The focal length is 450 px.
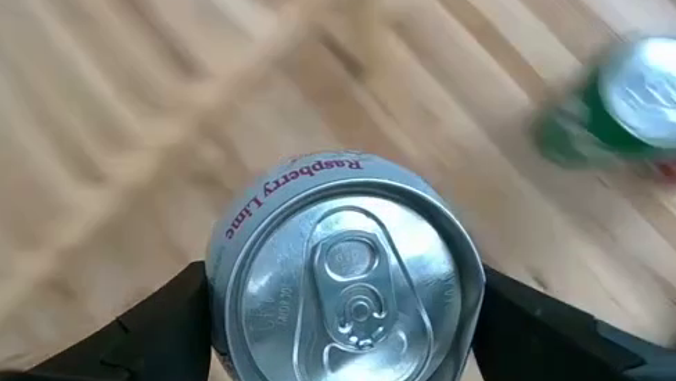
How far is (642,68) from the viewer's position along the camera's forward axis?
0.779ft

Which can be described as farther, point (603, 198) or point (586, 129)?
point (603, 198)

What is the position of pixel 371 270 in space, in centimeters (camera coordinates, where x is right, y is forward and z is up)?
(0.7, 8.9, -1.6)

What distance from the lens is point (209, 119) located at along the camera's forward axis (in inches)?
15.98

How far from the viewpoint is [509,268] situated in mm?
363

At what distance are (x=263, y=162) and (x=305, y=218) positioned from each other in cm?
31.9

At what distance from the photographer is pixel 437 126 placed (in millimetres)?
375

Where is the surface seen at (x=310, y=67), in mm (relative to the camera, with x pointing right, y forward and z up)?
(-24, 395, 108)

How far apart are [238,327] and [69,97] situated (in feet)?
1.453

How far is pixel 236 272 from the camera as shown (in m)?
0.083

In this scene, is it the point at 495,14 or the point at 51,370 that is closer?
the point at 51,370

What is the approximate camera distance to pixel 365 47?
387 millimetres

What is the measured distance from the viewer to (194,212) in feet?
1.330

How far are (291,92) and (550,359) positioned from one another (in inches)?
13.82

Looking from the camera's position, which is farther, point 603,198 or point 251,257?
point 603,198

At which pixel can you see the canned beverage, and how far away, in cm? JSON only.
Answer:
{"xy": [340, 294], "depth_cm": 8.8}

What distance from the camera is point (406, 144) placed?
0.378 metres
